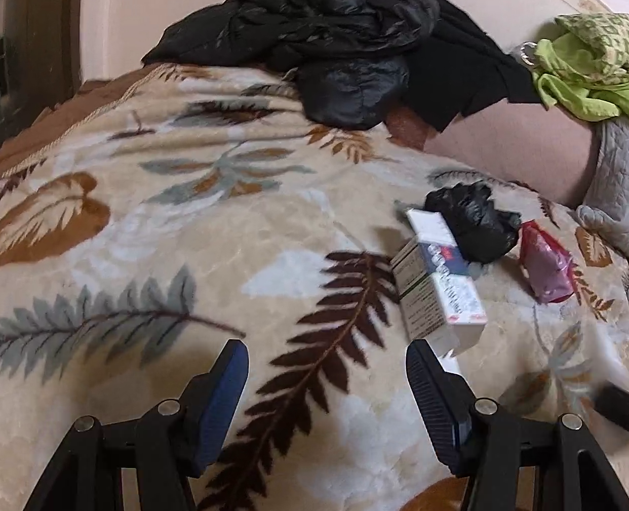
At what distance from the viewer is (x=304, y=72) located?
0.424 metres

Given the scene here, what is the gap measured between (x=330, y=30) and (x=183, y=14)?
21.13 inches

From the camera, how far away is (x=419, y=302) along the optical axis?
0.199 m

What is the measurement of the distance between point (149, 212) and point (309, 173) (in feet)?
0.535

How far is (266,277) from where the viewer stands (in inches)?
7.66

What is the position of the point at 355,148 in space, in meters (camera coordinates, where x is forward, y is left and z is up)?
(0.390, -0.052, 0.141)

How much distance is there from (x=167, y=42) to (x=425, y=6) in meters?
0.492

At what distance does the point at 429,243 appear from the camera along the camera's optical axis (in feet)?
0.710

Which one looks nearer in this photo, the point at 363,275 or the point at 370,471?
the point at 370,471

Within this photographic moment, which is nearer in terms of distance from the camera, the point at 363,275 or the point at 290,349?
the point at 290,349

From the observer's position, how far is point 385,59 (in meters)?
0.411

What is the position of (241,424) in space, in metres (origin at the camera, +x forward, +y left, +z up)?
(0.135, 0.037, -0.083)

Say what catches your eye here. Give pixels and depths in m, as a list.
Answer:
- bed [77, 332]: 0.143 m
- black puffy jacket [330, 39]: 0.391 m

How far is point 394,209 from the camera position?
1.015ft

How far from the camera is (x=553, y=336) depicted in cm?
21.6

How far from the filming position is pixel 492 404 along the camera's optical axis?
0.069m

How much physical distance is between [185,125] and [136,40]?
0.674 meters

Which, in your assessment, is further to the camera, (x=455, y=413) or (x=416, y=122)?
(x=416, y=122)
